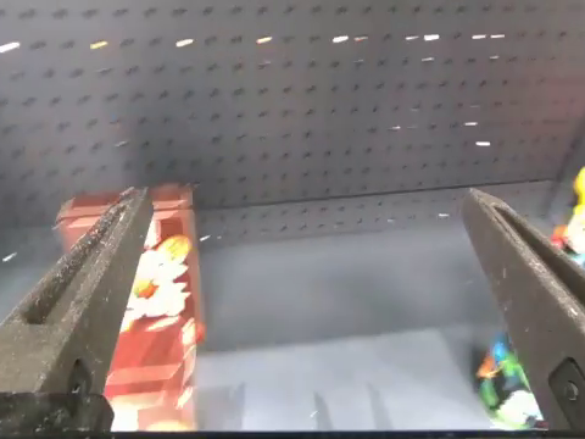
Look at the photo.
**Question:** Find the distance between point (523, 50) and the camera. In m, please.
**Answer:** 0.45 meters

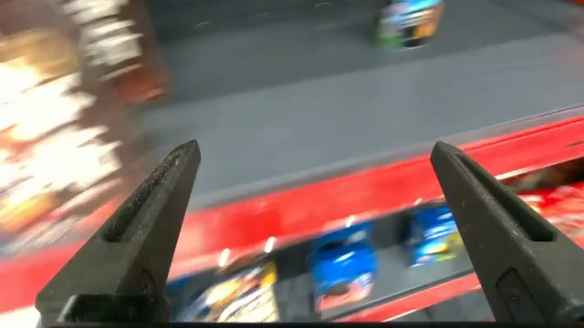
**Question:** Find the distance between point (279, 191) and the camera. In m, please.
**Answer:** 0.22 meters

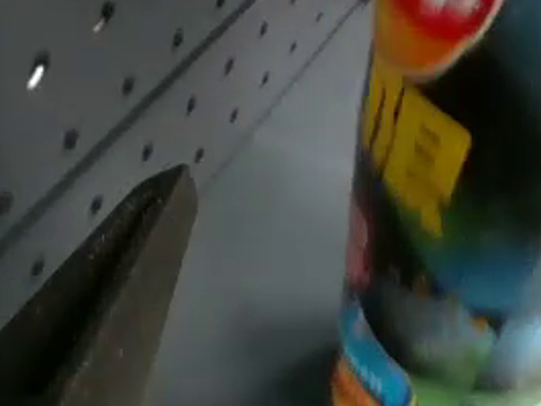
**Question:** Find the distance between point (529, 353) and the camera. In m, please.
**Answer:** 0.12 meters

